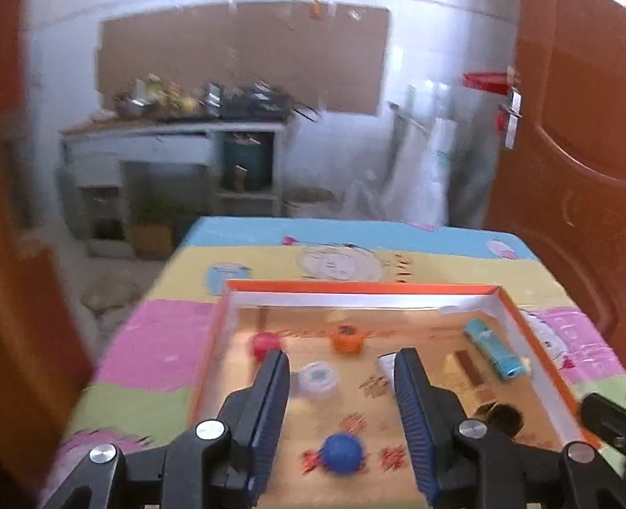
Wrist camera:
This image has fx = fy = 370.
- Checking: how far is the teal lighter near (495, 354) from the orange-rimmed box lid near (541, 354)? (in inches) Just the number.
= 1.8
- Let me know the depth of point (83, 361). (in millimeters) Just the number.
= 273
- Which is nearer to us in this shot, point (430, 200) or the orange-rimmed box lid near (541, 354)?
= orange-rimmed box lid near (541, 354)
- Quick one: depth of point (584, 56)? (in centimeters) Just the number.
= 56.7
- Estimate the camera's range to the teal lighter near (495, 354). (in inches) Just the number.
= 11.9
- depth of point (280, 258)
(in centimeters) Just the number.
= 47.5
